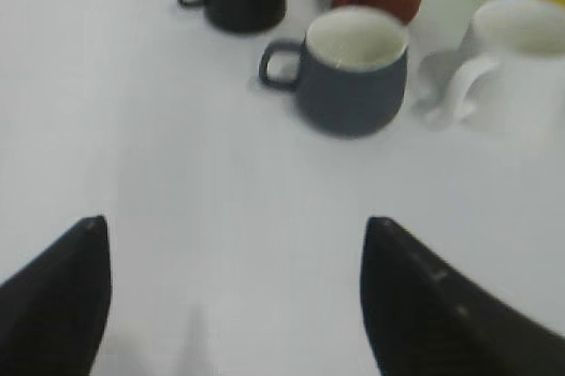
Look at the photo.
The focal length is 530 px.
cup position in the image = 348,71
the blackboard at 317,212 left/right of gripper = no blackboard in this image
